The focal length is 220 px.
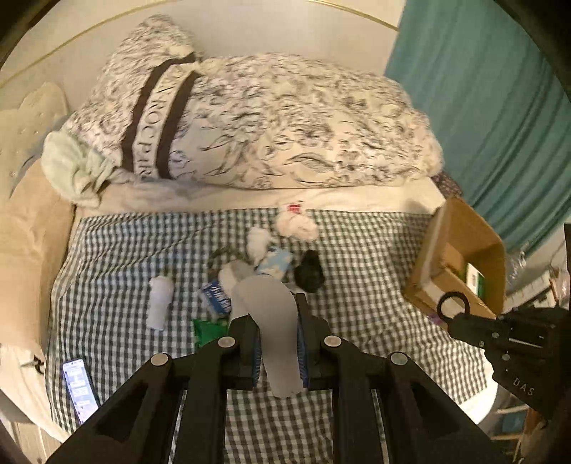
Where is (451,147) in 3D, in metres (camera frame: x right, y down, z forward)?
(1.267, -0.705, 1.123)

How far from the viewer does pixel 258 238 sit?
387mm

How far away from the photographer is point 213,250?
15.60 inches

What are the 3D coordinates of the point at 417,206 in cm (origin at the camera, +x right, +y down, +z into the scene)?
(40.1, -10.8, 54.4)

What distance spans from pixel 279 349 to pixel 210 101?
44.3 centimetres

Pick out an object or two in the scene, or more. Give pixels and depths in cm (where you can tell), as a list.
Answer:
- grey shoe insole (267,313): 9.9 cm
- teal curtain (481,107)
- white roll (160,298): 31.2 cm
- bed (380,280): 41.0 cm

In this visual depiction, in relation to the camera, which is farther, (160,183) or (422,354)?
(160,183)

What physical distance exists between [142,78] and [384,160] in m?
0.610

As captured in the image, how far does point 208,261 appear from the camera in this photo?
0.385 meters

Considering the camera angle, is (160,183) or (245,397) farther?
(160,183)

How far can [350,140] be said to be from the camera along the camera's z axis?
48.0 centimetres

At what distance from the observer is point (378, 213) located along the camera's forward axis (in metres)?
0.506

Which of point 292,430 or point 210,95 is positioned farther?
point 210,95

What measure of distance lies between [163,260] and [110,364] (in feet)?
0.729

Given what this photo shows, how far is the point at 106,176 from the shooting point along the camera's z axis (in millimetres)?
397

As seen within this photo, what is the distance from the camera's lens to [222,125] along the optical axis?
37.3 cm

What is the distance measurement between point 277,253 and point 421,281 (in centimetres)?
27.4

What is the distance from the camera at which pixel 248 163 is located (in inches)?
16.61
